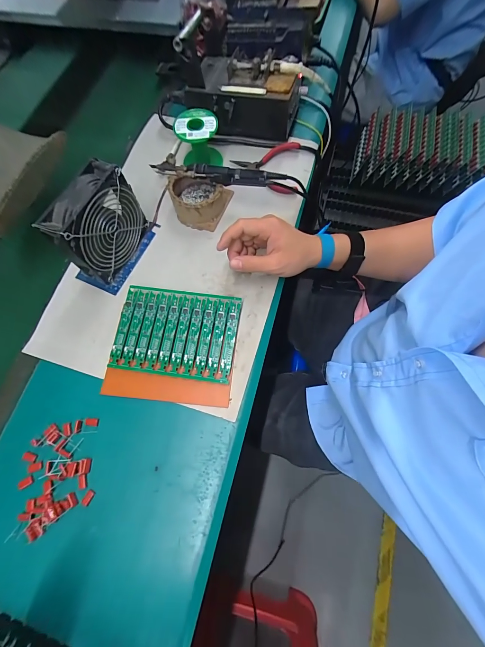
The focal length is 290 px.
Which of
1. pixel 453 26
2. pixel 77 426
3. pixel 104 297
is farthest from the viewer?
pixel 453 26

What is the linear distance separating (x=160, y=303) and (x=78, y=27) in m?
0.665

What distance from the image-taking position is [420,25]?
2.412 ft

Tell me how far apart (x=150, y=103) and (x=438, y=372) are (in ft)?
2.204

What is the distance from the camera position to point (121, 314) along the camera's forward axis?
0.414 metres

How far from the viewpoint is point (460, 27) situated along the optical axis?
73.0cm

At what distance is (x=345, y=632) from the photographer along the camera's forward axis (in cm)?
101.6

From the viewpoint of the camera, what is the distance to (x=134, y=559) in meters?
0.322

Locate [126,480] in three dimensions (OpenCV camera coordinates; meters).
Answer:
(-0.142, 0.192, 0.348)

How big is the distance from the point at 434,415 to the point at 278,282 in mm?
240

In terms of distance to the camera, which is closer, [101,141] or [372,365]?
[372,365]

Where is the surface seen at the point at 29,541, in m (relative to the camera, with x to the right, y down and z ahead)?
(-0.242, 0.248, 0.324)

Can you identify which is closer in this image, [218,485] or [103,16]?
[218,485]

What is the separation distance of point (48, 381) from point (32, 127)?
1.851ft

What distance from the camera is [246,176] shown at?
0.417 metres

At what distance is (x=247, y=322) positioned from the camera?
406 millimetres

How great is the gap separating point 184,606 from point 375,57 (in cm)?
140.4

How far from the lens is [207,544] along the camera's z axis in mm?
325

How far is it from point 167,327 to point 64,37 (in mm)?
721

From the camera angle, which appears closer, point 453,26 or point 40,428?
point 40,428

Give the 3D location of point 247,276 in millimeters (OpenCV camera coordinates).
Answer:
(7, -70, 425)

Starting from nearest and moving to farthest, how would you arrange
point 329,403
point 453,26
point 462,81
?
point 329,403 → point 453,26 → point 462,81

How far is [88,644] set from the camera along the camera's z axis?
0.974ft
